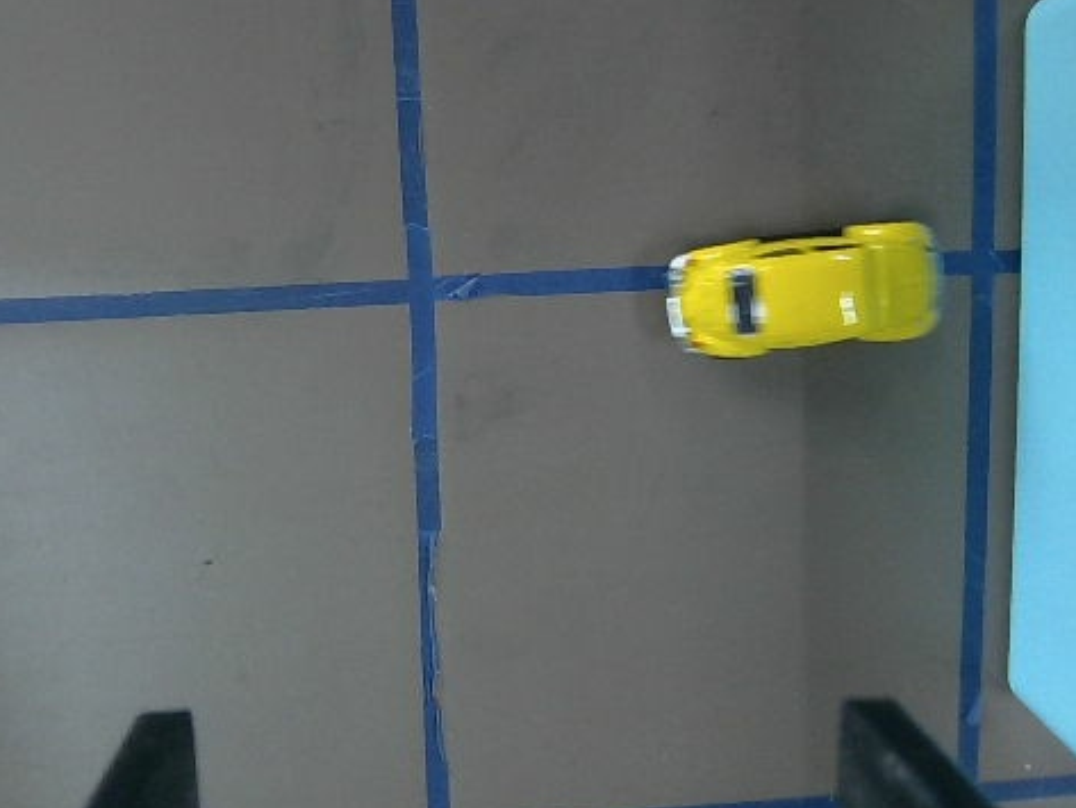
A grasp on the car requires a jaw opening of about 0.041 meters.
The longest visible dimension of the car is 0.106 meters.
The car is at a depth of 0.408 meters.
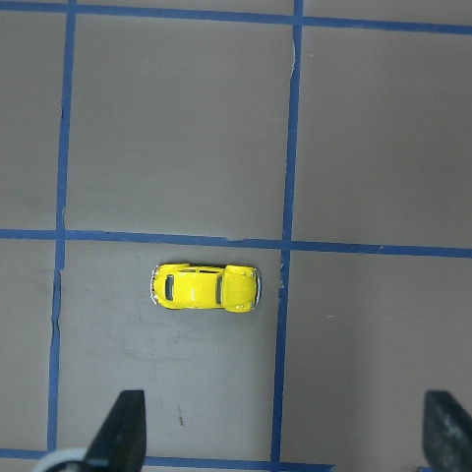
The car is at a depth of 0.462 meters.
